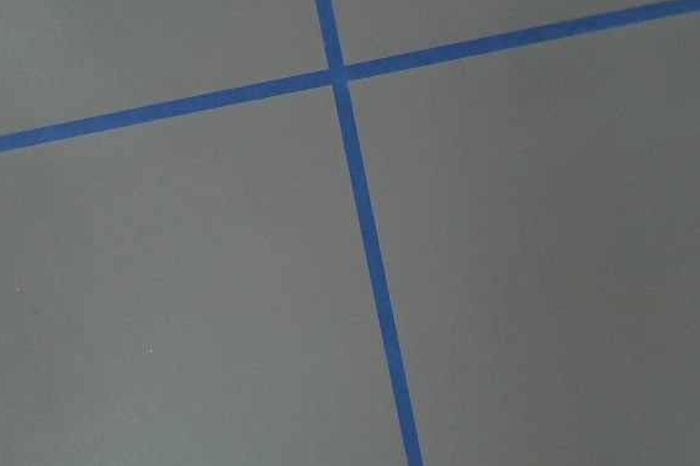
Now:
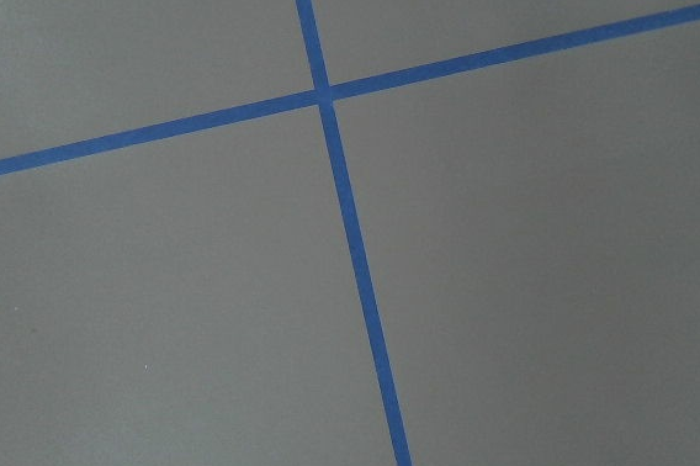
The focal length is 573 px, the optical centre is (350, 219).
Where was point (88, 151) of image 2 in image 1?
[93, 128]
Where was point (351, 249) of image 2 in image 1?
[364, 235]
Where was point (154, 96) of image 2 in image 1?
[163, 73]
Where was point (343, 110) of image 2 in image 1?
[358, 91]
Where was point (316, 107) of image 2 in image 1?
[329, 88]
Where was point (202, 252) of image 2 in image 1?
[210, 235]
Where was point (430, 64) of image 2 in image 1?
[449, 45]
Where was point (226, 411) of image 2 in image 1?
[232, 398]
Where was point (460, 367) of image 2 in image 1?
[472, 358]
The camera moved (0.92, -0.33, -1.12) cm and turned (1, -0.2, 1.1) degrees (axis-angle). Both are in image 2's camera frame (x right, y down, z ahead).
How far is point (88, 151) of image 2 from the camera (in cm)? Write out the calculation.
In image 1: (93, 128)
Lens distortion: small
Without the rotation = (93, 128) rotated by (-1, 0.2, -1.1) degrees = (94, 143)
Parallax in y = 143 − 151 = -8 px, too small to triangulate
Depth ≈ 37.7 cm
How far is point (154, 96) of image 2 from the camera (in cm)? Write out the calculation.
In image 1: (163, 73)
Lens distortion: small
Without the rotation = (163, 73) rotated by (-1, 0.2, -1.1) degrees = (163, 87)
Parallax in x = 163 − 154 = 9 px, too small to triangulate
Depth ≈ 37.6 cm
